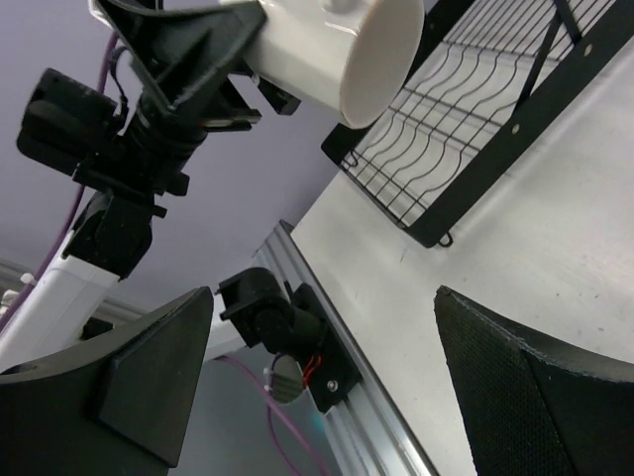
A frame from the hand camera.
Relative to the camera, is point (x=490, y=42) farther off than point (x=235, y=302)? Return a boolean. Answer: True
Which is farther out, point (x=488, y=126) or point (x=504, y=457)? Answer: Point (x=488, y=126)
Estimate depth: point (x=588, y=34). Answer: 35 cm
